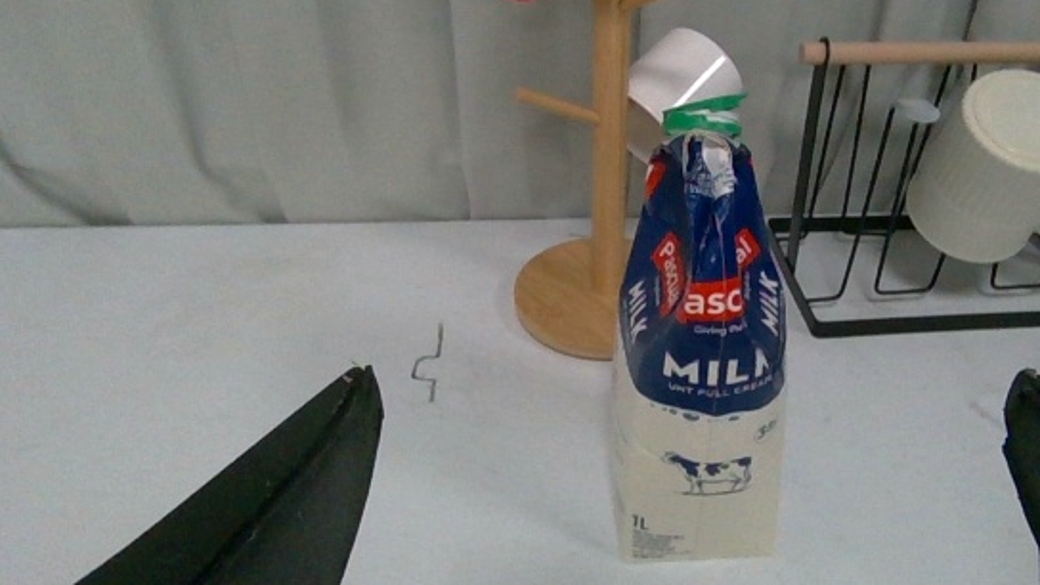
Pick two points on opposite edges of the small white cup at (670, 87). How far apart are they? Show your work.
Actual size ≈ 7.5 cm
Opposite edges: (628, 118), (722, 49)
Apparent size = √((722 - 628)² + (118 - 49)²) = 117 px
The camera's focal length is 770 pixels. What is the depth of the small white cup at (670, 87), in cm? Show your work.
Depth = focal length × actual size / apparent size = 770 × 7.5 / 117 = 49.4 cm
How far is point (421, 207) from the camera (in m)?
0.608
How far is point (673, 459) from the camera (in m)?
0.310
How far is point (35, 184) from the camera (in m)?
0.580
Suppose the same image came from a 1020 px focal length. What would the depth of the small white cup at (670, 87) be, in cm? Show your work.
Depth = focal length × actual size / apparent size = 1020 × 7.5 / 117 = 65.4 cm
